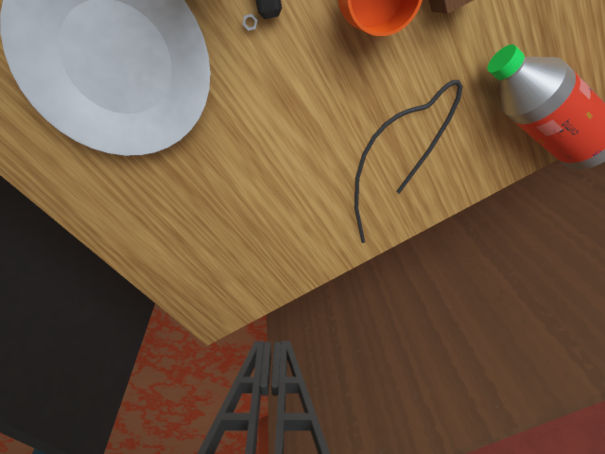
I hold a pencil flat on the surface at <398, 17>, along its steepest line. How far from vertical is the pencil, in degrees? 1 degree
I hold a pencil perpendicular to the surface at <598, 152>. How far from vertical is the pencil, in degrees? 15 degrees
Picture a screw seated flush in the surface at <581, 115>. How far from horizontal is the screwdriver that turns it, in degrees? 82 degrees
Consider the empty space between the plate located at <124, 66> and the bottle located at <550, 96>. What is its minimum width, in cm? 27.5 cm
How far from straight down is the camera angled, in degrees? 33 degrees
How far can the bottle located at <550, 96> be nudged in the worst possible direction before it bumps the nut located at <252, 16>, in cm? 23.2 cm
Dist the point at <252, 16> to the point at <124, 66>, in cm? 13.5 cm
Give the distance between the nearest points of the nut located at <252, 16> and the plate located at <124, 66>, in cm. 3.9 cm
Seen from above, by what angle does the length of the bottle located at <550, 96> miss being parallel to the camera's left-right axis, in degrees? 34 degrees
